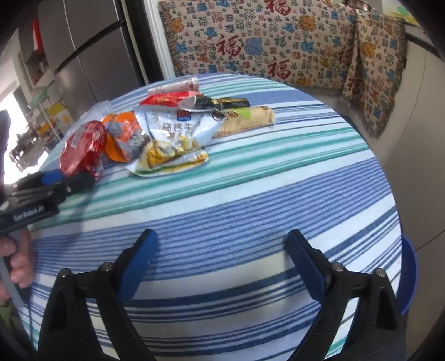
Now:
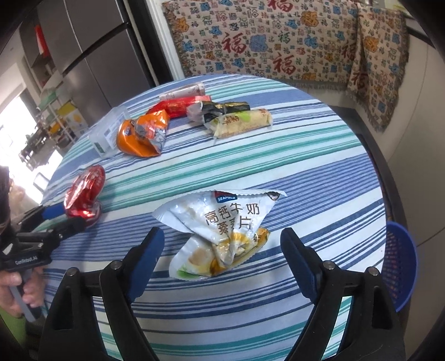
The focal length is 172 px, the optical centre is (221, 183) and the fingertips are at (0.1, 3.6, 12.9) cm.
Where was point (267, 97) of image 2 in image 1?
[266, 96]
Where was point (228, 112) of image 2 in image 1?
[225, 108]
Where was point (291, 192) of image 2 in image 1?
[303, 201]
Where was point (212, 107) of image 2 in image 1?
[208, 102]
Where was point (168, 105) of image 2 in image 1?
[158, 100]
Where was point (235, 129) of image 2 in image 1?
[233, 128]
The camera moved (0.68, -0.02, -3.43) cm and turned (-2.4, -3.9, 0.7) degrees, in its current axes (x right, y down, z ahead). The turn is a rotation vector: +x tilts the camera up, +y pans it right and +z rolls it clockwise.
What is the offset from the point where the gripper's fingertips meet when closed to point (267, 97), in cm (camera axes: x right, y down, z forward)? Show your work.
Same point in image 1: (266, 96)
Lens distortion: too large to triangulate
Depth ≈ 27.9 cm
Right of the camera ≈ 8.6 cm
Down from the camera ≈ -15.9 cm
Offset = (right, down, depth) − fingertips = (8.6, -15.9, 27.9) − (0.1, 3.6, 12.9) = (8.5, -19.5, 15.0) cm
Is that point where the fingertips would close? no
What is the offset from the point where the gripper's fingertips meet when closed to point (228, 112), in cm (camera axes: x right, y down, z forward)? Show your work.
Same point in image 1: (225, 108)
Lens distortion: small
With the camera's turn undone = (225, 108) rotated by (2.4, 3.9, -0.7) degrees = (236, 99)
Disparity in y = 99 − 112 = -13 px
Pixels from centre = 99 − 183 = -84 px
Depth = (focal length × move down − pixels from centre × move ahead) / disparity = (172 × (-0.02) − (-84) × (-3.43)) / (-13) = (-3.44 − 288.12) / (-13) = -291.56 / (-13) = 22.4 cm
Right of the camera ≈ 1.0 cm
Down from the camera ≈ -9.8 cm
Offset = (right, down, depth) − fingertips = (1.0, -9.8, 22.4) − (0.1, 3.6, 12.9) = (0.9, -13.4, 9.5) cm
Is that point where the fingertips would close? no
